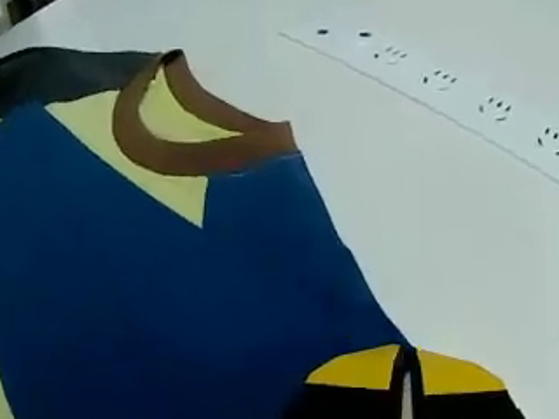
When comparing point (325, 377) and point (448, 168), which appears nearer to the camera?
point (325, 377)

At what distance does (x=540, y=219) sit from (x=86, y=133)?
0.26 m

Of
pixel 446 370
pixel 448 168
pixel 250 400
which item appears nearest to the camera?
pixel 446 370

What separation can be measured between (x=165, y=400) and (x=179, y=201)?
87 mm

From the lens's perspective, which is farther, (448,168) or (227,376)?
(448,168)

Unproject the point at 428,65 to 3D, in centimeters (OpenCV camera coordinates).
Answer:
(9.9, -10.1, 22.6)

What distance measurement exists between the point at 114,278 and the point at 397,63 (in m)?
0.21

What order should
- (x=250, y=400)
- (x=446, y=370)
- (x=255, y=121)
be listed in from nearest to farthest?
1. (x=446, y=370)
2. (x=250, y=400)
3. (x=255, y=121)

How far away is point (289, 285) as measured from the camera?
13.8 centimetres

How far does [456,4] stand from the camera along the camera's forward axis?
0.30 meters

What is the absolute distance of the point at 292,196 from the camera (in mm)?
162

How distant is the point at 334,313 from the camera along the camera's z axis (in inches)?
5.07

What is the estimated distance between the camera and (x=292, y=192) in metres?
0.16

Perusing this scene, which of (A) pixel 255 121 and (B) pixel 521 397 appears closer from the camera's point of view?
(B) pixel 521 397

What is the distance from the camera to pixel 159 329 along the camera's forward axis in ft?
0.43

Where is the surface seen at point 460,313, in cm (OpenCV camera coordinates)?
(6.6, 4.1, 12.4)

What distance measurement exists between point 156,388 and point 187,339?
0.02m

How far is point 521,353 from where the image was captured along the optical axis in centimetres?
10.9

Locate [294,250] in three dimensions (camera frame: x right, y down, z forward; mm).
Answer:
(6, 16, 146)

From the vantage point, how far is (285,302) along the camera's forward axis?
0.13m

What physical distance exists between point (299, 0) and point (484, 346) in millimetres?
320

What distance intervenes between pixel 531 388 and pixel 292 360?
0.09 m

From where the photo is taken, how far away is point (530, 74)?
216 mm
